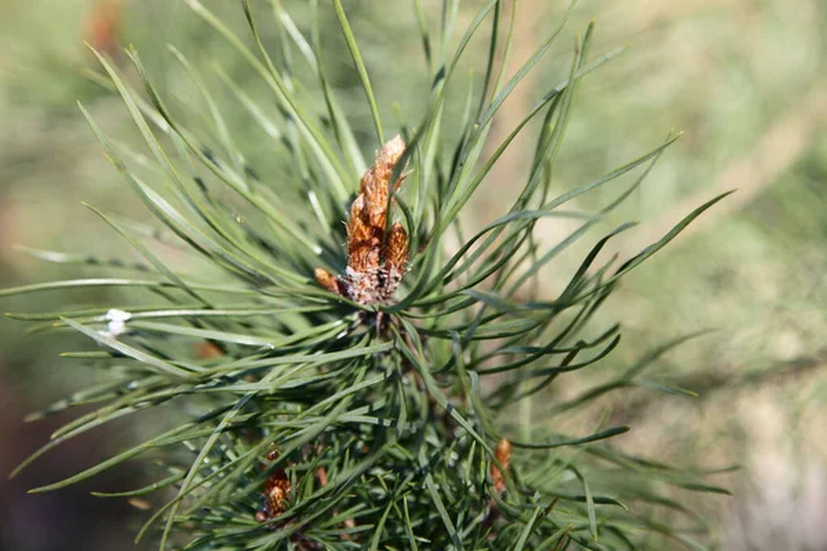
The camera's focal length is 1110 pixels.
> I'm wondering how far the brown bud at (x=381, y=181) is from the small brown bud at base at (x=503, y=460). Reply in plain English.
As the crow flies, the small brown bud at base at (x=503, y=460) to the brown bud at (x=381, y=181) is 4.5 cm.
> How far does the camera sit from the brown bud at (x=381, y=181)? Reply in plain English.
Seen from the camera, the brown bud at (x=381, y=181) lies at a depth of 15.2 cm.
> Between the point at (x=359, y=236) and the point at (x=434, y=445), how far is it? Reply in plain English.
A string stretched from the point at (x=434, y=445) to the point at (x=359, y=236) would measure 3.5 cm.
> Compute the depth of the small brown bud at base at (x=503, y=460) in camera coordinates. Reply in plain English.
The picture puts the small brown bud at base at (x=503, y=460) at a depth of 16.3 cm.
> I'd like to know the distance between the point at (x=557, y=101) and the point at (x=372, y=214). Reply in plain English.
The straight-line distance between the point at (x=557, y=101) and the point at (x=372, y=214) is 3.0 cm.
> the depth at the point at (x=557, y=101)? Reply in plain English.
The point at (x=557, y=101) sits 14.9 cm from the camera.
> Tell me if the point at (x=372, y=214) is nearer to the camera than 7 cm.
No
